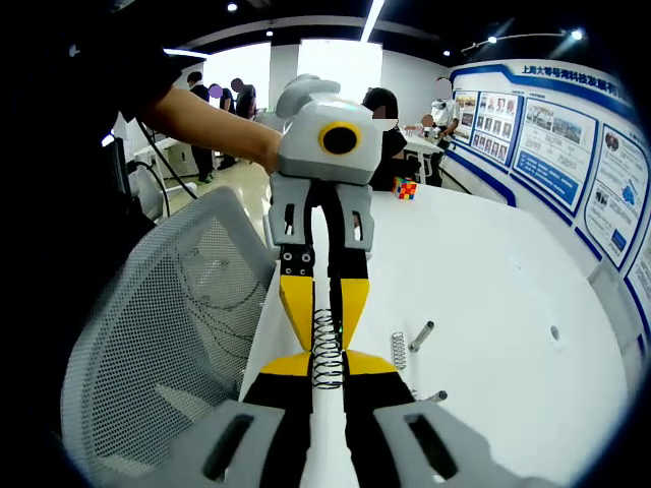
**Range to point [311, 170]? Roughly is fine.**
Estimated at 0.15m.

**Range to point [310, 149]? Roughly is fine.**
Estimated at 0.14m.

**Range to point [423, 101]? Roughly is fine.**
Estimated at 3.46m.

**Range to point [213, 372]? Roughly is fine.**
Estimated at 0.22m.

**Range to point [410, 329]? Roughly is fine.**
Estimated at 0.28m.

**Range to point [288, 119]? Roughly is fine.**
Estimated at 0.14m.

